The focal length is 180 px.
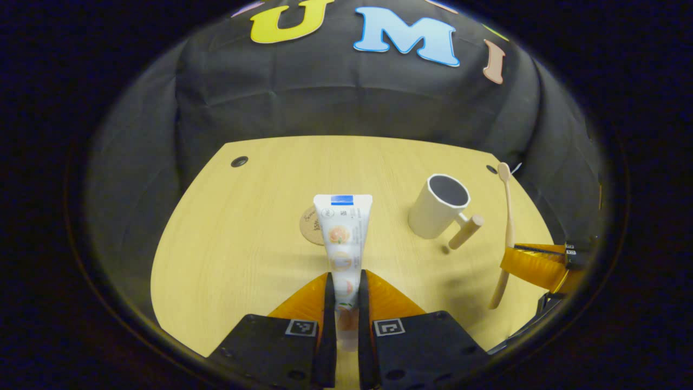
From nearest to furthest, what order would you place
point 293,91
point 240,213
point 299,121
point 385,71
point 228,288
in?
1. point 228,288
2. point 240,213
3. point 385,71
4. point 293,91
5. point 299,121

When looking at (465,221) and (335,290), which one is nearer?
(335,290)

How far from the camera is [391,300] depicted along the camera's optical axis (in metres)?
0.09

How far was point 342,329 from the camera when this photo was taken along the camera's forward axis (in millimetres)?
104

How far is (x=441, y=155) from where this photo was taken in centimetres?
57.7

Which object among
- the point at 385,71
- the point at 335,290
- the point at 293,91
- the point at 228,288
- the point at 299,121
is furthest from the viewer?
the point at 299,121

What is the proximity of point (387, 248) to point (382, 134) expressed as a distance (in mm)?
556

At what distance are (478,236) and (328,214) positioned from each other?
1.315ft

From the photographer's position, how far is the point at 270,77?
470 mm

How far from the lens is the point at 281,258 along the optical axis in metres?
0.27

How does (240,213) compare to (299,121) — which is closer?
(240,213)

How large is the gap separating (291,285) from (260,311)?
0.08 m

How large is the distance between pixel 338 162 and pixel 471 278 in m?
0.48

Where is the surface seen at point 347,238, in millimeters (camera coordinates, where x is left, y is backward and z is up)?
(-1, -101, -26)

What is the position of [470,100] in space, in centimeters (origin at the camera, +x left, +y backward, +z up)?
(-53.5, -48.6, 48.4)

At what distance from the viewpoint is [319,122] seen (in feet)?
2.08

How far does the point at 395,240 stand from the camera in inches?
12.45

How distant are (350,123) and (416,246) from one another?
570 mm

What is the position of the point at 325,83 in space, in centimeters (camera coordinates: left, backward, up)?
(7.9, -51.1, 49.2)

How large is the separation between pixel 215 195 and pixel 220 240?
0.16 metres

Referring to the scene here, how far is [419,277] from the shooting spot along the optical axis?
0.852ft

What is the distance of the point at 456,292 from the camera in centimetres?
22.8
